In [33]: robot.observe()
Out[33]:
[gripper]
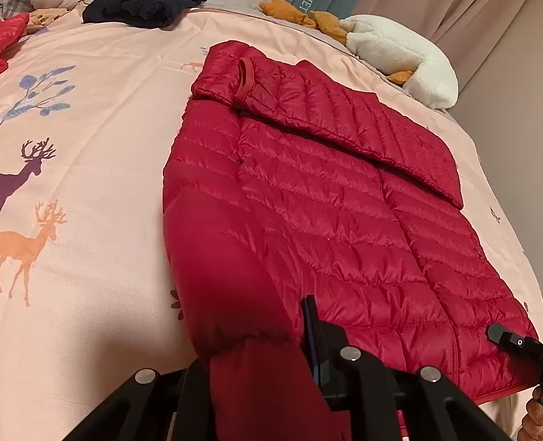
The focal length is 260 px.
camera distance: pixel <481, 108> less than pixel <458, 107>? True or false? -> true
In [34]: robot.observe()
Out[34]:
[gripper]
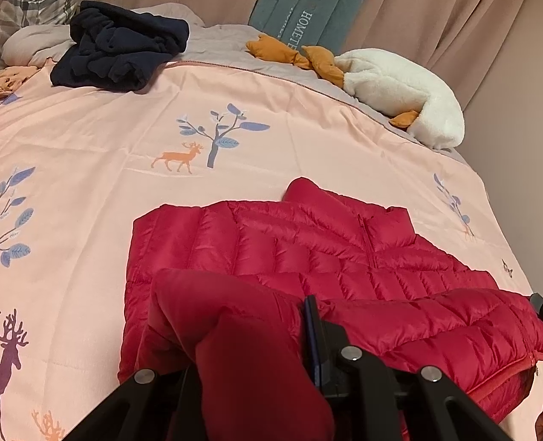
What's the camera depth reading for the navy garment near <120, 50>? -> The navy garment near <120, 50> has a depth from the camera of 36.8 cm.
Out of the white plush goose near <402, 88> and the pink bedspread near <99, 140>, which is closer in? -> Of the white plush goose near <402, 88> and the pink bedspread near <99, 140>, the shallower in depth is the pink bedspread.
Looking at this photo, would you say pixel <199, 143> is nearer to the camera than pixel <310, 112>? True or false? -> true
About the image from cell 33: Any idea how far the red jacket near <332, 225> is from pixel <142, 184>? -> As the crow flies, the red jacket near <332, 225> to pixel <142, 184> is 15.0 cm.
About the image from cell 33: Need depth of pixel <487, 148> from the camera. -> The range from the camera to pixel <487, 148> is 100.7 cm.
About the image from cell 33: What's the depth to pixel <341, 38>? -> The distance between the lens and pixel <341, 38> is 68.3 cm.
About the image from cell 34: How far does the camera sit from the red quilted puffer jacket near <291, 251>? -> Looking through the camera, the red quilted puffer jacket near <291, 251> is about 22.2 cm away.
